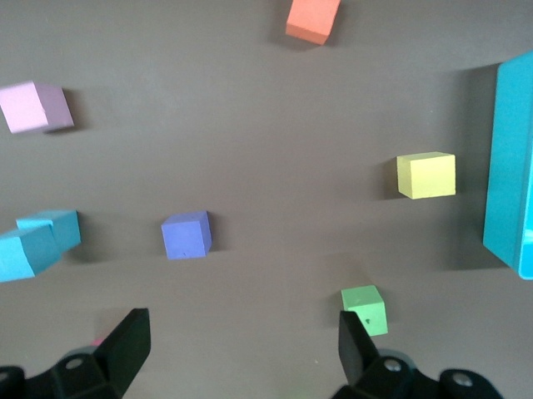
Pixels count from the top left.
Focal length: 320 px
**Question:** Give me the in-plane correction for aiming the gripper at the yellow cube at (426, 174). Use cm. A rough figure will do. Answer in a sentence.
**Answer:** Translate 25 centimeters to the right and 6 centimeters up.

**Question:** What side-to-side motion aligns the claw with the light-blue block at (28, 249)? Use cm. A rough figure will do. Reply in plain English.
**Answer:** Roughly 33 centimeters to the left for the light-blue block at (28, 249).

**Question:** What is the forward (approach-axis) distance from the jaw tips to the light-blue block at (28, 249)? Use cm. A rough figure will do. Tell me briefly.
**Answer:** Approx. 29 centimeters.

**Question:** How far is the yellow cube at (426, 174) beyond where the jaws currently end, along the gripper axis? Use cm. A rough figure will do. Tell me briefly.
**Answer:** 31 centimeters more.

